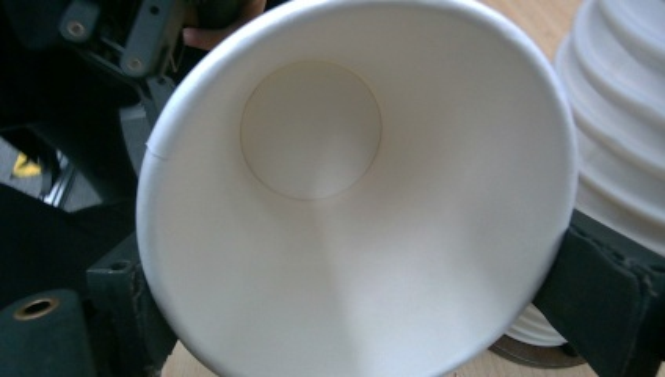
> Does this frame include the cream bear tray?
No.
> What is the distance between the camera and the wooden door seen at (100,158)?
No wooden door in this image.
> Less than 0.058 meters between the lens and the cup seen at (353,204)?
No.
